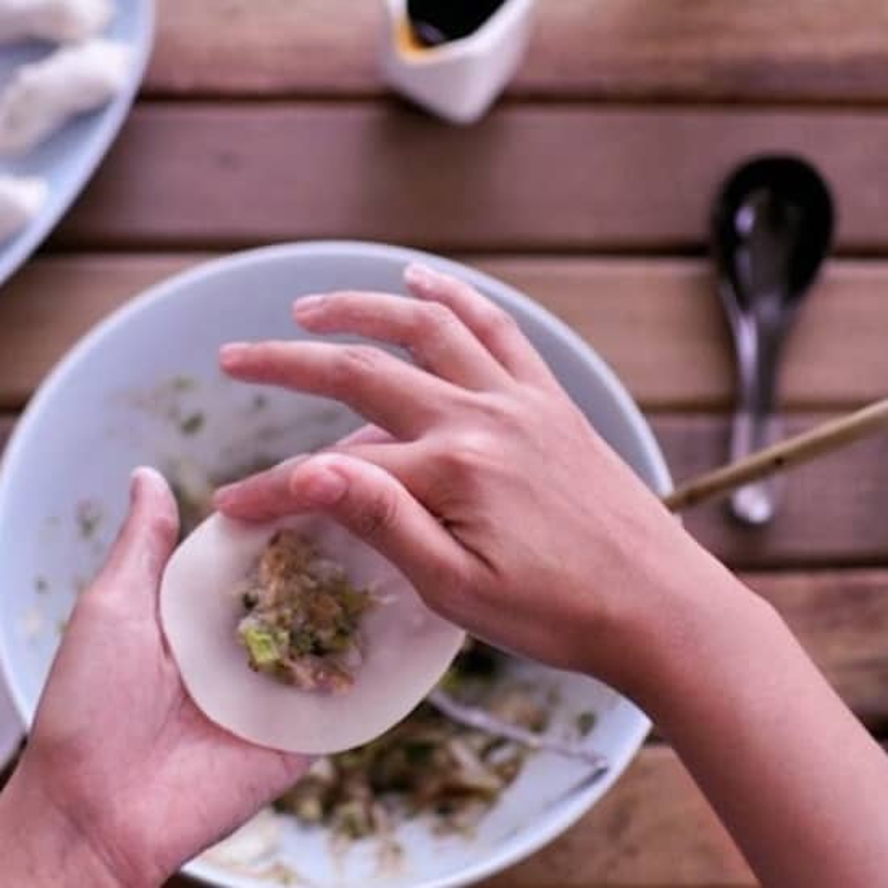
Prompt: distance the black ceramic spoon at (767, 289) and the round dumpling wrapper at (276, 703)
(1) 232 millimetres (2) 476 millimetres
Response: 1

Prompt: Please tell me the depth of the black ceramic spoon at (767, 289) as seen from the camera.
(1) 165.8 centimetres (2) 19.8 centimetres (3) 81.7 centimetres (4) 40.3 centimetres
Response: 3

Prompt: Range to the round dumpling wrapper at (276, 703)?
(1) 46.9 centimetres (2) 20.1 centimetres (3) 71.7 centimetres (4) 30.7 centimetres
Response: 3

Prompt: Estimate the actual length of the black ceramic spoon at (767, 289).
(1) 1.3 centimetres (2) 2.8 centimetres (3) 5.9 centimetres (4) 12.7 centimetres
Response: 4

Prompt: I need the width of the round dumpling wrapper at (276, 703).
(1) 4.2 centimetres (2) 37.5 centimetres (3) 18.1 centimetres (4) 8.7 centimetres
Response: 4

